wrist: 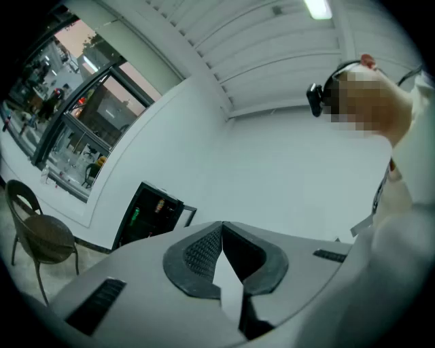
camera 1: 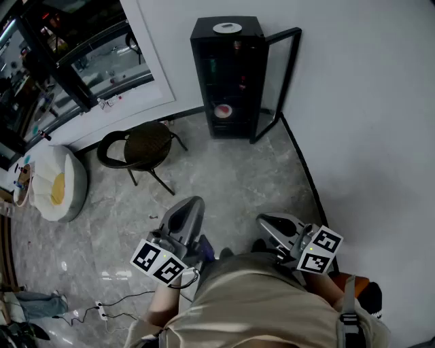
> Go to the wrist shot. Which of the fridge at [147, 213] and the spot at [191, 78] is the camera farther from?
Farther: the spot at [191, 78]
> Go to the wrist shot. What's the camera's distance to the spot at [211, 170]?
Its depth is about 54.9 inches.
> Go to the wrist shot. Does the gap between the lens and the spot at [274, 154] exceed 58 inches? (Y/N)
N
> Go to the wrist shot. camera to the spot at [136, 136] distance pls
About 32.7 inches.
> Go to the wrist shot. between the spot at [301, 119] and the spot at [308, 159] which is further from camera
My answer is the spot at [301, 119].
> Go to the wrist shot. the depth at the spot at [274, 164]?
The depth is 39.1 inches.
